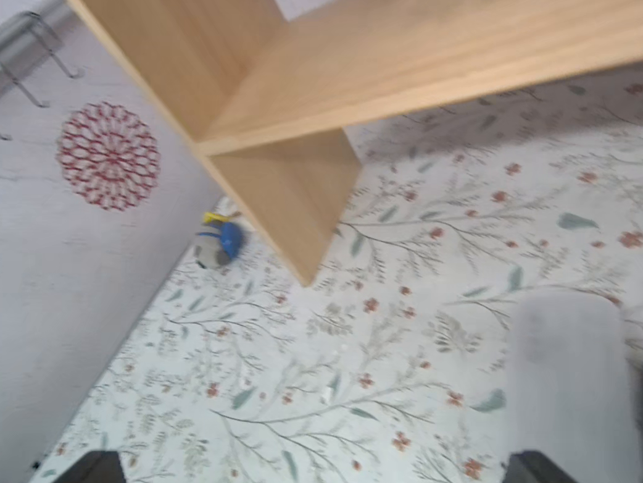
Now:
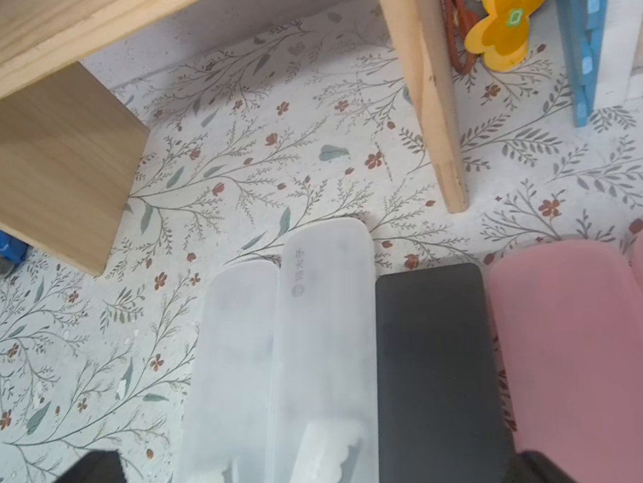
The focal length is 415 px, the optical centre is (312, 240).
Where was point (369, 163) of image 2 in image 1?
[624, 241]
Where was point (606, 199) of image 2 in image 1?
out of view
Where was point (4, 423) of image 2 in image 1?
[211, 392]
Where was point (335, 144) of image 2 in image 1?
[579, 214]
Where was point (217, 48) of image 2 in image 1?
hidden
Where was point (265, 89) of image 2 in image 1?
[491, 148]
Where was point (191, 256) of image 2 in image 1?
[405, 290]
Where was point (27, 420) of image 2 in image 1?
[233, 396]
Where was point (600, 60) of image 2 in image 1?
out of view
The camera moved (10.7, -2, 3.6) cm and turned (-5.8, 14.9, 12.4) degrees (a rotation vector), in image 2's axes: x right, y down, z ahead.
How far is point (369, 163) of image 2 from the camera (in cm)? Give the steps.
Same point in image 1: (624, 241)
Lens distortion: small
Corrected for the turn = (624, 241) rotated by (5.8, -14.9, -12.4) degrees = (473, 154)
Disparity in x = 473 − 369 = 104 px
Pixels from centre = 473 − 312 = 161 px
Depth = (focal length × move right − pixels from centre × move ahead) ÷ disparity = (415 × 10.7 − 161 × 3.6) ÷ 104 = (4440.5 − 579.6) ÷ 104 = 3860.9 ÷ 104 = 37.1 cm
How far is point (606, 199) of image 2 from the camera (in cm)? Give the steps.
Same point in image 1: out of view, so can't triangulate
Depth ≈ 26.5 cm
